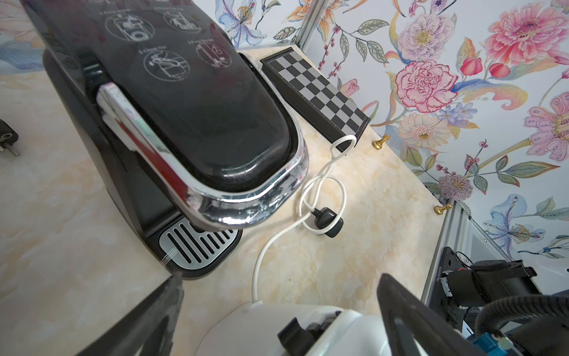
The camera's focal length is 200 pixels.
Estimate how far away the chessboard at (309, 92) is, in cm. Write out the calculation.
Physical size ≈ 31.4 cm
Endpoints: (270, 56), (359, 137)
Apparent size = √((359 - 270)² + (137 - 56)²) = 120 px
Depth = focal length · physical size / apparent size = 200 · 31.4 / 120 = 52.3 cm
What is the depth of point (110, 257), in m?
0.244
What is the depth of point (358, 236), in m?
0.415
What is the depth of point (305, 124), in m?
0.521
